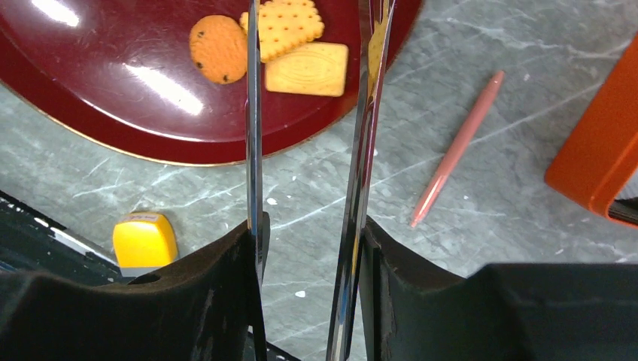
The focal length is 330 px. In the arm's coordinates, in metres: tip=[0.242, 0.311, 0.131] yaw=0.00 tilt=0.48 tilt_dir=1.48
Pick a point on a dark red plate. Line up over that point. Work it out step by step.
Dark red plate: pixel (96, 62)
Where the gripper would land: (311, 143)
Gap right in the picture ≈ -0.147 m
Gap up in the picture ≈ 0.064 m
Picture right, in the arm's axes = (cos(yaw), sin(yaw)) = (cos(0.00), sin(0.00)) = (1.000, 0.000)
Picture up, in the arm's axes = (-sin(yaw), cos(yaw)) = (0.000, 1.000)
Move = gap right × picture right + gap up × picture up = -0.147 × (1.000, 0.000) + 0.064 × (0.000, 1.000) = (-0.147, 0.064) m
New position = tip + move = (0.242, 0.311) + (-0.147, 0.064) = (0.095, 0.375) m
Distance to move = √((-0.147)² + 0.064²) = 0.160 m
Lined up before moving (within 0.02 m)? 0.160 ≥ 0.02, so no
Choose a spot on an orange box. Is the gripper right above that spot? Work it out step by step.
Orange box: pixel (594, 165)
Where the gripper would land: (311, 143)
Gap right in the picture ≈ 0.215 m
Gap up in the picture ≈ -0.012 m
Picture right, in the arm's axes = (cos(yaw), sin(yaw)) = (cos(0.00), sin(0.00)) = (1.000, 0.000)
Picture up, in the arm's axes = (-sin(yaw), cos(yaw)) = (0.000, 1.000)
Move = gap right × picture right + gap up × picture up = 0.215 × (1.000, 0.000) + (-0.012) × (0.000, 1.000) = (0.215, -0.012) m
New position = tip + move = (0.242, 0.311) + (0.215, -0.012) = (0.457, 0.299) m
Distance to move = √(0.215² + (-0.012)²) = 0.215 m
Lined up (within 0.02 m)? 0.215 ≥ 0.02, so no
